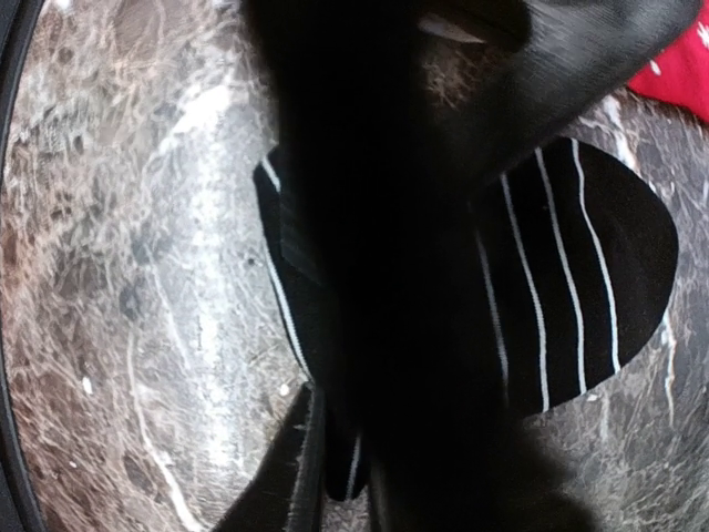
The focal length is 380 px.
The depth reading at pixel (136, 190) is 10 centimeters.
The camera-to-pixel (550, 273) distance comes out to 9 centimeters.
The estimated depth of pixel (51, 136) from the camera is 10 centimeters.
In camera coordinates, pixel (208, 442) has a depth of 10 centimeters.
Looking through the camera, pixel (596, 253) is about 9 centimeters away.
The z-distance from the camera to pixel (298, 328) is 9 centimeters.
